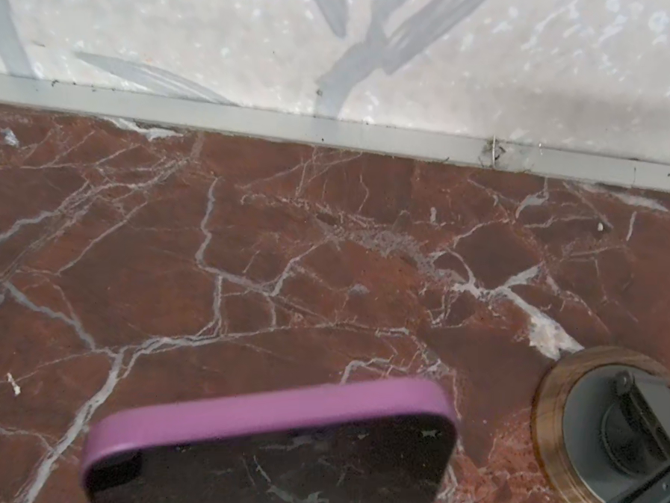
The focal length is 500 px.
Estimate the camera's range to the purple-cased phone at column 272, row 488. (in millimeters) It's 93 millimeters away.
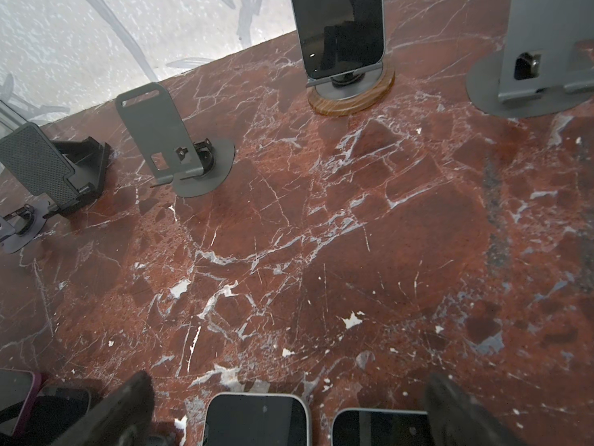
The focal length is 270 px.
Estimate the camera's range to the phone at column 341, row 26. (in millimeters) It's 232 millimeters away.
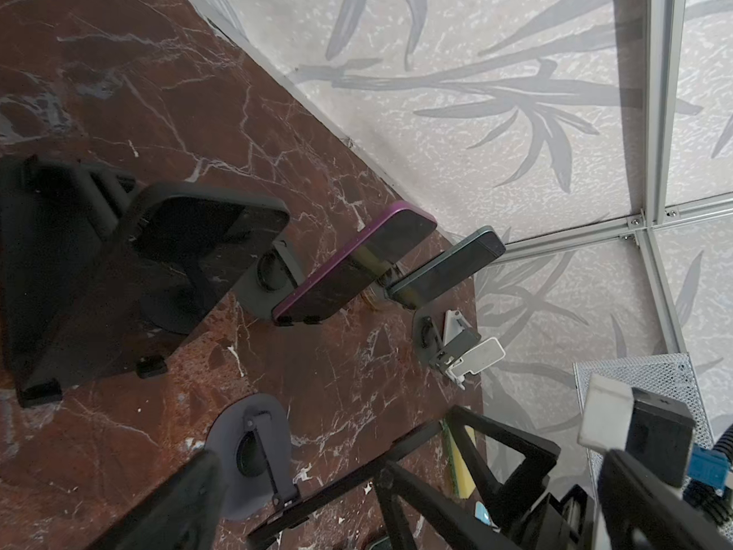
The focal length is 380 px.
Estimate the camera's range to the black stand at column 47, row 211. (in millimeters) It's 245 millimeters away.
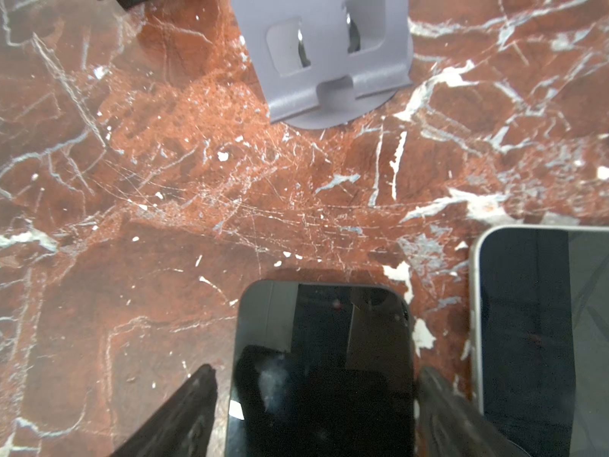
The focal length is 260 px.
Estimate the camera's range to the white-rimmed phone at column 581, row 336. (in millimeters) It's 82 millimeters away.
